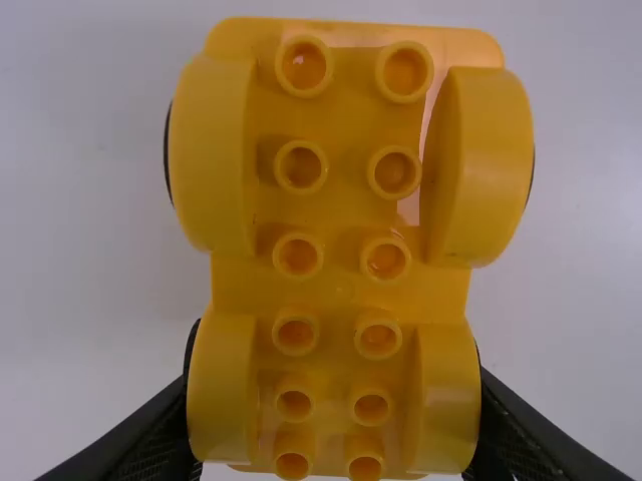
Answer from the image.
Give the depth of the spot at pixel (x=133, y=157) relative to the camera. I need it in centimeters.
About 12.7 centimeters
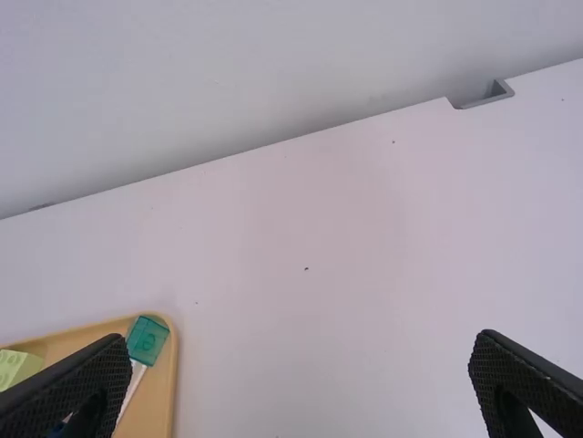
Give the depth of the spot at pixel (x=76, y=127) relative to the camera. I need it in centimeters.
About 40.7 centimeters
